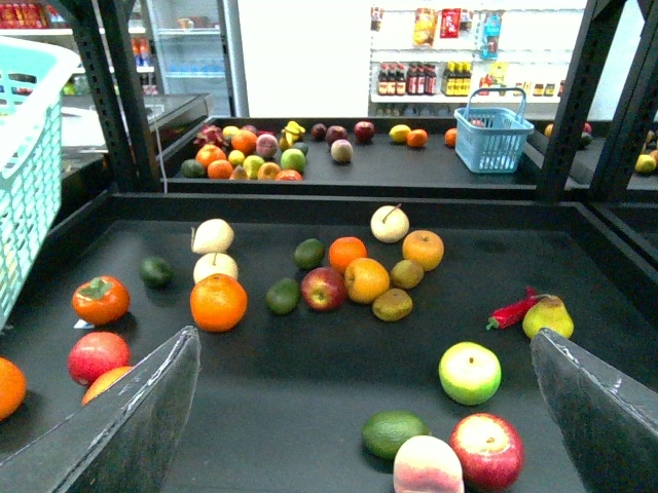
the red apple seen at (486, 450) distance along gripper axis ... 208 mm
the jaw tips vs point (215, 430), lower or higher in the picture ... higher
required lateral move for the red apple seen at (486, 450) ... right
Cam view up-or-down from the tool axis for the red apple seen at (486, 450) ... down
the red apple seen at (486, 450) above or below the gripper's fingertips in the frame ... below
